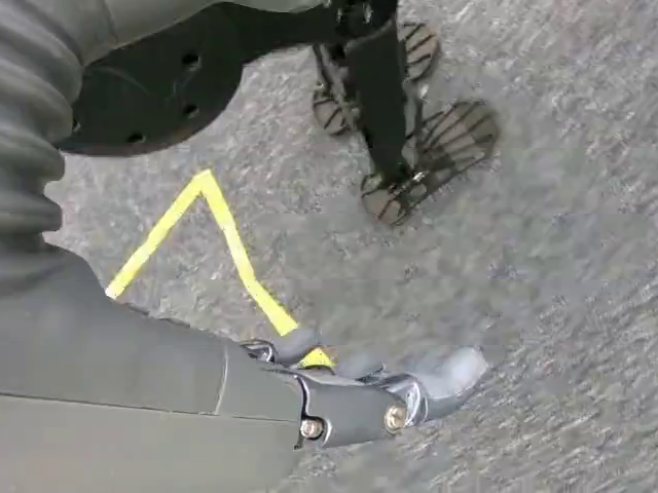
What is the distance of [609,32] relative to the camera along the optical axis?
1.345 feet

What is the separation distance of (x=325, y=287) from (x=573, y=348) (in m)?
0.32

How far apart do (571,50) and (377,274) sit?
0.33 m

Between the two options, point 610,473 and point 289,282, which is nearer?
point 610,473

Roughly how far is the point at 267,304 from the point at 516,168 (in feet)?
1.33

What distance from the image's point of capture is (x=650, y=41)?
38.9 cm

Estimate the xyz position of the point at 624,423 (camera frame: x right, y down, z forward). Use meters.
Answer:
(0.280, 0.168, 0.396)

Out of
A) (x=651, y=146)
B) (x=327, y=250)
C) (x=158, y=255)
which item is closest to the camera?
(x=651, y=146)

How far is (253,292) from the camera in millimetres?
705

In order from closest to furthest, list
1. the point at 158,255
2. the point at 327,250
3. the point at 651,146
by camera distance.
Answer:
the point at 651,146 < the point at 327,250 < the point at 158,255

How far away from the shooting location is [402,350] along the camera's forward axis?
0.54 meters

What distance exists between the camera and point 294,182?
0.66m

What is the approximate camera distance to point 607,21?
16.18 inches

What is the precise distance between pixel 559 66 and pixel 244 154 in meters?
0.47

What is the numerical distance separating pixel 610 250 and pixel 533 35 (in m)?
0.24

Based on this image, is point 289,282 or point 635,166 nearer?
point 635,166

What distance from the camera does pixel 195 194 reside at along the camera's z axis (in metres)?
0.79

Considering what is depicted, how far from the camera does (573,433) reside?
0.42m

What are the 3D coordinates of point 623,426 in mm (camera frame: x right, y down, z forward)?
(279, 172, 396)

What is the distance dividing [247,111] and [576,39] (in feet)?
1.56

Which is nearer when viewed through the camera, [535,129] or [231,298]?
[535,129]

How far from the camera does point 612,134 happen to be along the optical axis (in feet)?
1.33

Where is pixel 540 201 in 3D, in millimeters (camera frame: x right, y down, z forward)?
(220, -47, 447)
